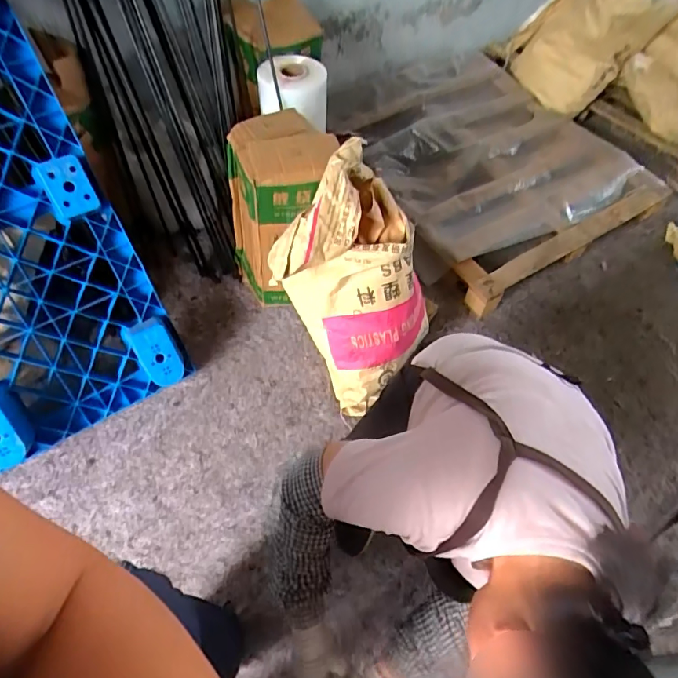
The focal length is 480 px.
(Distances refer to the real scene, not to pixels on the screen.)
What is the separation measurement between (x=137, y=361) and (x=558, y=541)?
1.129 meters

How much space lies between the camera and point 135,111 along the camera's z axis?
1.331 m

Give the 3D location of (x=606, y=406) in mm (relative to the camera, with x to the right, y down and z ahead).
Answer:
(780, 196, 1402)

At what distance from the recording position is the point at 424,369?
88.2 cm

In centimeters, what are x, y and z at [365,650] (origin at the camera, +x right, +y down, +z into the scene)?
(6.0, 71.2, 109.6)

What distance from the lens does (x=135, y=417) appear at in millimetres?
1358

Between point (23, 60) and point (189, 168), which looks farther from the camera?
point (189, 168)

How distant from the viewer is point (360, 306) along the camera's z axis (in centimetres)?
121.2

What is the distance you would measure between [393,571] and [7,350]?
3.687 ft

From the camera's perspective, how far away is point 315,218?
3.418 feet

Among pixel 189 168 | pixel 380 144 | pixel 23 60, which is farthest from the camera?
pixel 380 144

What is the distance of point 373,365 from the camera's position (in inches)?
50.63

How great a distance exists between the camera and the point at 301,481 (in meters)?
0.786

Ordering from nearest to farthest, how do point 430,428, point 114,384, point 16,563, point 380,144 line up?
point 16,563 < point 430,428 < point 114,384 < point 380,144

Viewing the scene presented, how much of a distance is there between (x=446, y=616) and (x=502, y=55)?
206.7 cm

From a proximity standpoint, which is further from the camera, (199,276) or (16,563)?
(199,276)

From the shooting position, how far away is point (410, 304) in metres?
1.215

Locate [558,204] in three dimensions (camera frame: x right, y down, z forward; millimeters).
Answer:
(739, -453, 1618)

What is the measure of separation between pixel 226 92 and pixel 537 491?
148.5 cm

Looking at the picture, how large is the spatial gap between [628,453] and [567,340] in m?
0.368

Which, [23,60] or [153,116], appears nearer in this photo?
[23,60]

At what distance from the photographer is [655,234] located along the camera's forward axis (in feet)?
5.987

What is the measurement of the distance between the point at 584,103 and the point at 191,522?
2.045 meters
